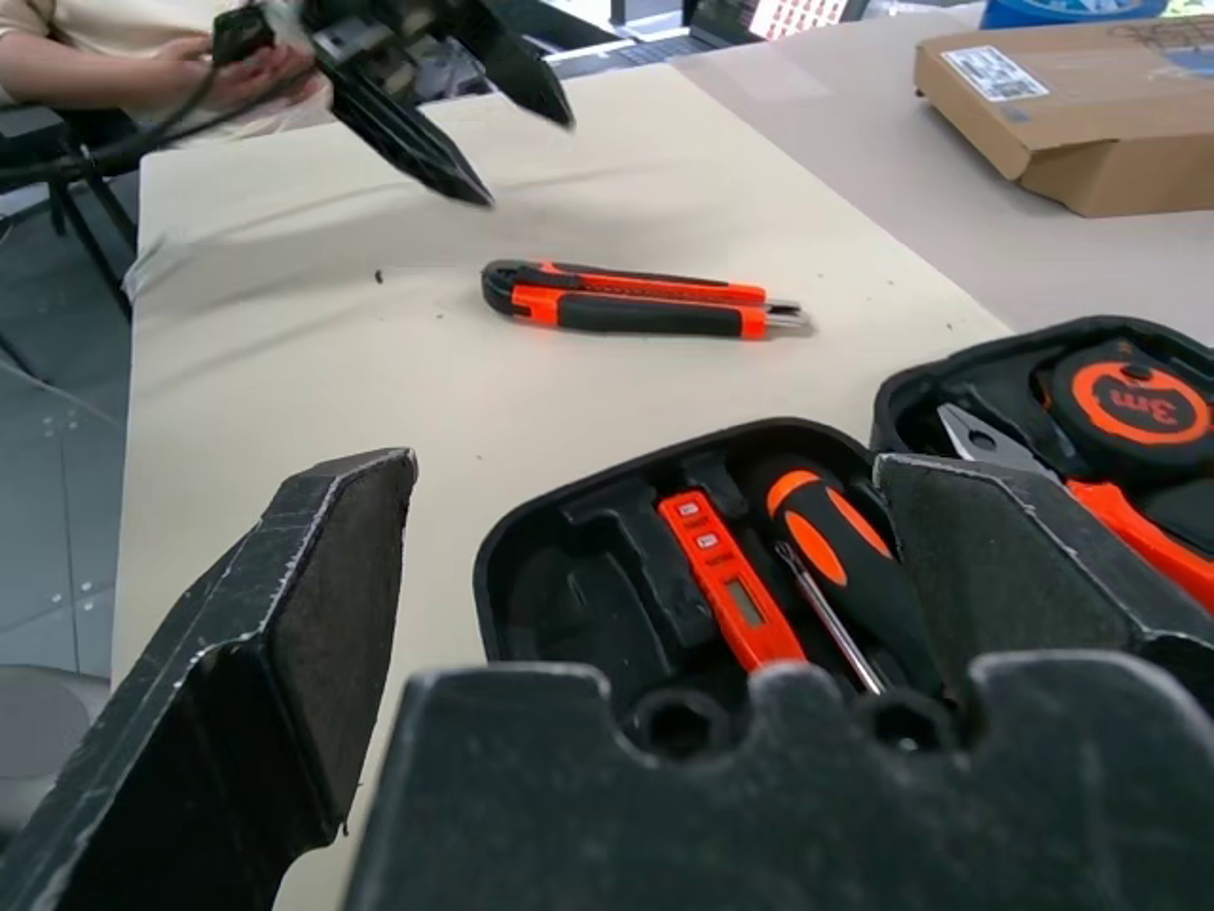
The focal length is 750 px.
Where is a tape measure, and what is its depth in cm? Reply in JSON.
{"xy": [1139, 405], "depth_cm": 27.0}
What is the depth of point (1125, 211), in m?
0.368
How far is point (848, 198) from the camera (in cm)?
42.2
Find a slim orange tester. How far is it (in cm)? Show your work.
Position in the image: (731, 579)
Edge pixels: (705, 595), (753, 567)
Span in pixels = √((753 − 705)² + (595 − 567)²) = 56 px
Actual span ≈ 1.8 cm
Distance from the camera = focal length × actual span / span in pixels = 750 × 1.8 / 56 = 24.1 cm
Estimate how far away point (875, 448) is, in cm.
26.3
